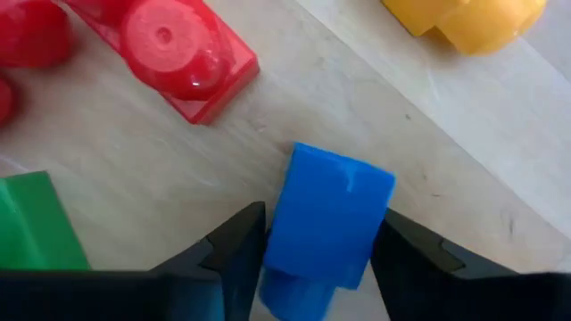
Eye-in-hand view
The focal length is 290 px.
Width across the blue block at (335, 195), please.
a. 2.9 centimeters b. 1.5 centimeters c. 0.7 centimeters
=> a. 2.9 centimeters
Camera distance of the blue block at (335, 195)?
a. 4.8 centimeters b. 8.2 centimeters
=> b. 8.2 centimeters
